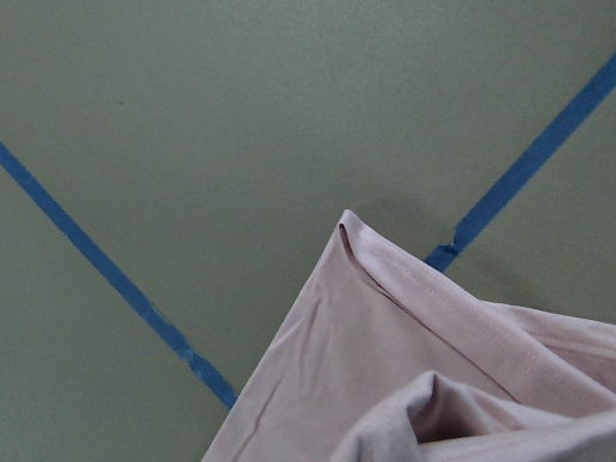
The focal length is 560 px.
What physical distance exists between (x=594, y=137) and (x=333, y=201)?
0.117 metres

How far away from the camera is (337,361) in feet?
0.881

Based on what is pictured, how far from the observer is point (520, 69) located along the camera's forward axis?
252mm

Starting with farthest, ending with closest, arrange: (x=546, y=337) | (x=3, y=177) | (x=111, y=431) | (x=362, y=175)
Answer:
(x=3, y=177), (x=111, y=431), (x=362, y=175), (x=546, y=337)

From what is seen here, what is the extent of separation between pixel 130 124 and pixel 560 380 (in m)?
0.249

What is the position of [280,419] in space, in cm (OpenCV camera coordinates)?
(-1.3, 9.3, 27.4)

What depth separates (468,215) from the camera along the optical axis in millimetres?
256

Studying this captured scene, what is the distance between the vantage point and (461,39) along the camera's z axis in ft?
0.852

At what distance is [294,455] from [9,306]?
7.41 inches

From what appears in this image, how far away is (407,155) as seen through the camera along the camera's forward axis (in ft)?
0.864

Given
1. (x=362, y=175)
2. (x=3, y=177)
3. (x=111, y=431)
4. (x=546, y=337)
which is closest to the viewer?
(x=546, y=337)

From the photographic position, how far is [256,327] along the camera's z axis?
28.1 centimetres

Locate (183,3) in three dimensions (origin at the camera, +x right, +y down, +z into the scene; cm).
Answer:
(-6.8, -12.4, 30.1)

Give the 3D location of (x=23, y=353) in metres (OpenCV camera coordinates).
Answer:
(-0.165, 0.071, 0.318)

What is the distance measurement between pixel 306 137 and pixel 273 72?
0.128 ft

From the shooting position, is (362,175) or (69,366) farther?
(69,366)

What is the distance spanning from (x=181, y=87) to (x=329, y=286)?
134 mm

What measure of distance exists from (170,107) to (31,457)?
21.4 centimetres

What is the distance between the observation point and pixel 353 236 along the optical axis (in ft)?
0.881

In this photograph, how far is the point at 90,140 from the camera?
0.312 metres

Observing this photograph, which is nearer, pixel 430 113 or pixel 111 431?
pixel 430 113

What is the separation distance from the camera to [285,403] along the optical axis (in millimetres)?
274

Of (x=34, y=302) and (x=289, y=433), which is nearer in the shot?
(x=289, y=433)
